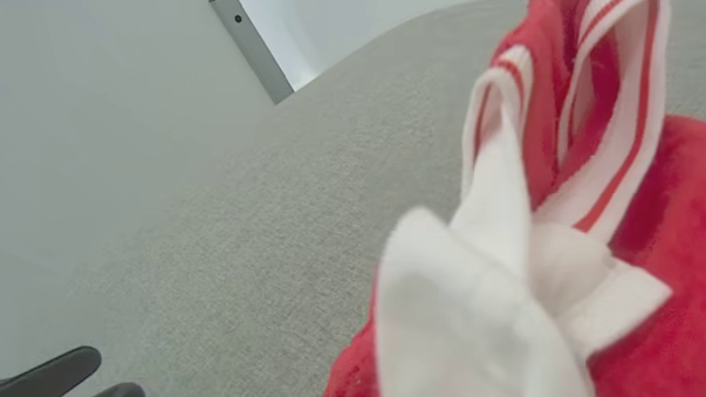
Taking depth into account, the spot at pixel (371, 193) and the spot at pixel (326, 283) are three inches apart.
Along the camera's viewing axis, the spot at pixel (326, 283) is ten inches out.
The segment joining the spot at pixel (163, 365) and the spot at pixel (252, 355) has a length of two inches.
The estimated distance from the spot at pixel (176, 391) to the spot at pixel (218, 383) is one inch.
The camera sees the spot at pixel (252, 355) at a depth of ten inches.
